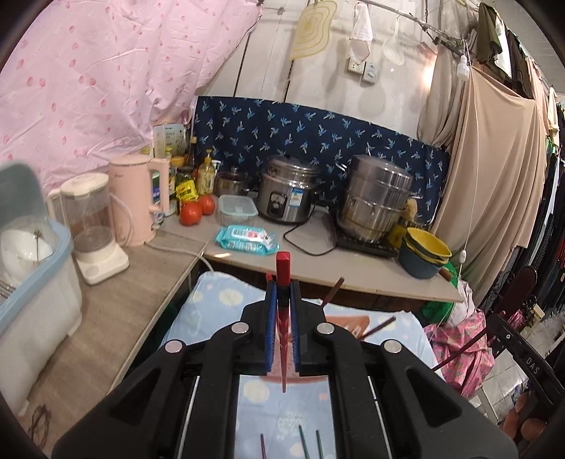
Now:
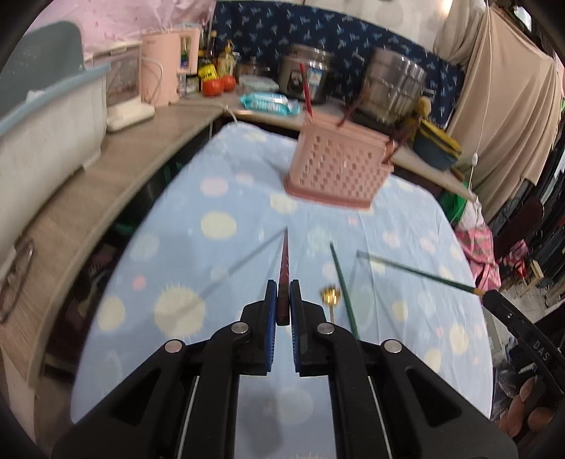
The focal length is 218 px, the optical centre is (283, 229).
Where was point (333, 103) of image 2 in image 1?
[317, 216]
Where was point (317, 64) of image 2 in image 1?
[297, 183]
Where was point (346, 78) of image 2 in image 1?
[329, 184]
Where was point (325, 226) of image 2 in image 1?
[295, 409]
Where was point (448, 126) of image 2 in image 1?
[435, 220]
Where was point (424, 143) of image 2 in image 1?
[409, 256]
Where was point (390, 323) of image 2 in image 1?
out of view
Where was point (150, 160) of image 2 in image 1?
[130, 345]
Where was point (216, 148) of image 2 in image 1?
[191, 318]
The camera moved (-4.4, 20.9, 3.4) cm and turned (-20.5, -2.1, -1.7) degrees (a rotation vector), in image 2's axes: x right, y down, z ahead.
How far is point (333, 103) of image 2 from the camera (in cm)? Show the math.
In image 1: (317, 216)
Lens distortion: too large to triangulate
Depth by eye ≈ 97.6 cm
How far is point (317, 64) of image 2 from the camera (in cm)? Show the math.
In image 1: (297, 183)
Lens distortion: too large to triangulate
Depth by eye ≈ 69.4 cm
